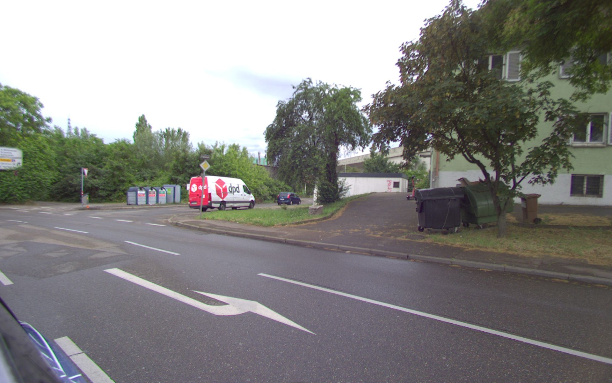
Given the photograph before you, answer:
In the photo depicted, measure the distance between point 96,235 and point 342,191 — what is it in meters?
12.4

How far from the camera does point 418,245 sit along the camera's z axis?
8.67 meters

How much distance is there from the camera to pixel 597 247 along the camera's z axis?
7465 millimetres

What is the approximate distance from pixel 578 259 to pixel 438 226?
356 cm

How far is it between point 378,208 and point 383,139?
22.1 ft

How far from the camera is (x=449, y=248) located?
27.0ft

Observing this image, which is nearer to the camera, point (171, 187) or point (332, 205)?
point (332, 205)

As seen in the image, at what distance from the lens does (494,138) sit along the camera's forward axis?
31.8ft

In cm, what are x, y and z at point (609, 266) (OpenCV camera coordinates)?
(594, 142, 612)

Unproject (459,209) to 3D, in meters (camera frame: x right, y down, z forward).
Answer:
(4.87, 0.58, 9.78)

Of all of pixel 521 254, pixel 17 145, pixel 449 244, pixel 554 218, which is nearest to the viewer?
pixel 521 254

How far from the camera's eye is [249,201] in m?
27.5

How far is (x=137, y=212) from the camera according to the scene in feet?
78.6

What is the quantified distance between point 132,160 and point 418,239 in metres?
38.7

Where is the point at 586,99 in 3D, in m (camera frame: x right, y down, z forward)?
(10.81, -3.34, 12.07)

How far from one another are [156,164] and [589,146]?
44295 millimetres

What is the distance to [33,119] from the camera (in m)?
30.8

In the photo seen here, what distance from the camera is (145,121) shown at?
180 feet

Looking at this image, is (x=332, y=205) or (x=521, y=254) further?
(x=332, y=205)

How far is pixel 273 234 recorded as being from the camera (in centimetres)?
1128

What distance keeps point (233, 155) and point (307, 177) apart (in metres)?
26.8

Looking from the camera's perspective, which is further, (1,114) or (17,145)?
(17,145)

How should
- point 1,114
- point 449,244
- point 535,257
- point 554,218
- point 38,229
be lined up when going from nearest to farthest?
point 535,257 → point 449,244 → point 554,218 → point 38,229 → point 1,114
